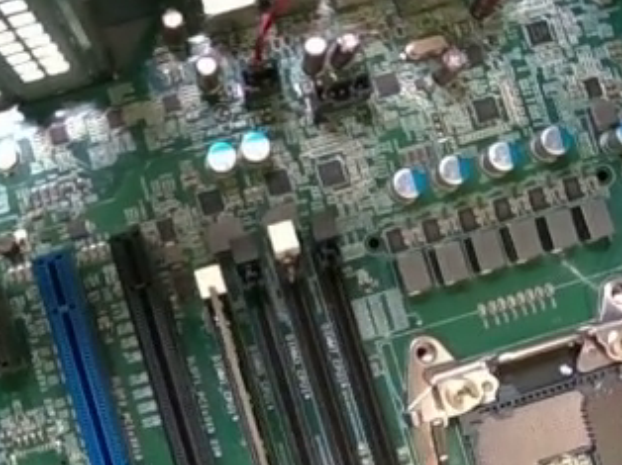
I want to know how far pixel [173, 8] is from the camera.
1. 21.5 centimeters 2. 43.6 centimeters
1
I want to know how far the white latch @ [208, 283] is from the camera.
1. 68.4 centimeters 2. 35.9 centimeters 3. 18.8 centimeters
3
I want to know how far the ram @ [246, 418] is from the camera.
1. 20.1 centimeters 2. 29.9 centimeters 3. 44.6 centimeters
1
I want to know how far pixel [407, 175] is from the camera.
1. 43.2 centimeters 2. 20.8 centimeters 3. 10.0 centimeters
2
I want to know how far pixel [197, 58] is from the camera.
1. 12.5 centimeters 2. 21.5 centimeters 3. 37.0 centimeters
2
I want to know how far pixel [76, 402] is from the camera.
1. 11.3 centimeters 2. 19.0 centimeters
2
